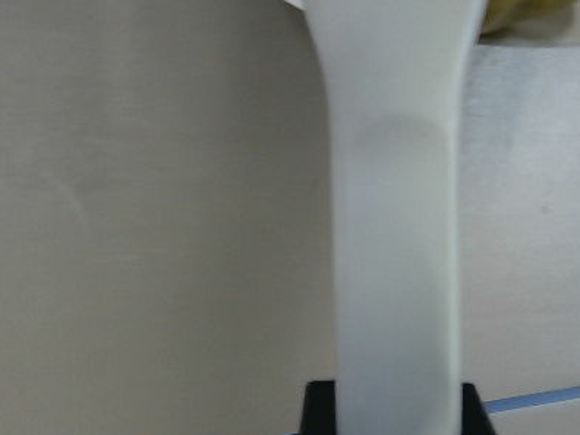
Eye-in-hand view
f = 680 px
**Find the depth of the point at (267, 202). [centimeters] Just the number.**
27.2

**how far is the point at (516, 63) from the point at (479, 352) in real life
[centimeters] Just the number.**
15.9

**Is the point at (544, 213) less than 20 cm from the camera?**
No

